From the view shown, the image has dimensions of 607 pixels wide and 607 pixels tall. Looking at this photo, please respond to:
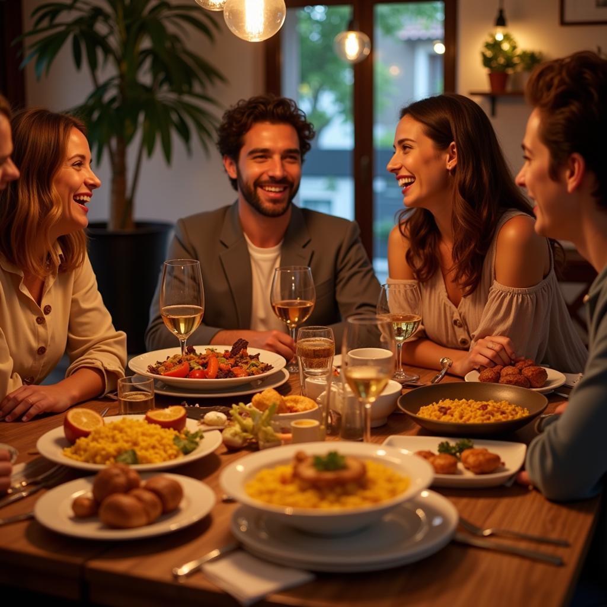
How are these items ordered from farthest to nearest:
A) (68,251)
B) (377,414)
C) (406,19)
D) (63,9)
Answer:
(406,19) > (63,9) > (68,251) > (377,414)

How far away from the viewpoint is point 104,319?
237 cm

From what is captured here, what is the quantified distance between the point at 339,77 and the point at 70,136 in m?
4.28

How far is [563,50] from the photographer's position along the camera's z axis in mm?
5516

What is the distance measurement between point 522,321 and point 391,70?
14.0ft

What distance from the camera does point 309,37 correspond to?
6230 mm

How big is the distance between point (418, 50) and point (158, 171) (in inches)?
85.1

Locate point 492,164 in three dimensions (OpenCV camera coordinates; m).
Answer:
(0.58, -0.43, 2.52)

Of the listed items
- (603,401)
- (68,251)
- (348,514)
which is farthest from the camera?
(68,251)

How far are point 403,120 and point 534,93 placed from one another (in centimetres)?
106

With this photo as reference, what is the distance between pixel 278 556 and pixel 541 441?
525mm

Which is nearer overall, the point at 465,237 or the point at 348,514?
the point at 348,514

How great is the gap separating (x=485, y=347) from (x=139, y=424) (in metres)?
0.94

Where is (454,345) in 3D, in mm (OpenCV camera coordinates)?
(464, 128, 2514)

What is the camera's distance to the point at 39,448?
4.89 ft

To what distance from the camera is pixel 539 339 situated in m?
2.38

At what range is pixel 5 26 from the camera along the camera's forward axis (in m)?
6.14

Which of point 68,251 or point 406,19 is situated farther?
point 406,19

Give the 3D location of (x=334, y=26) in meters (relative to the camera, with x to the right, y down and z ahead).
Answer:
(0.23, -2.08, 6.15)

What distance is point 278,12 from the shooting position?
7.21 ft

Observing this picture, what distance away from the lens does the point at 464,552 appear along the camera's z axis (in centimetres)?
119

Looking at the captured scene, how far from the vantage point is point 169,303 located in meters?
2.02

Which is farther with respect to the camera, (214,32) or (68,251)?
(214,32)
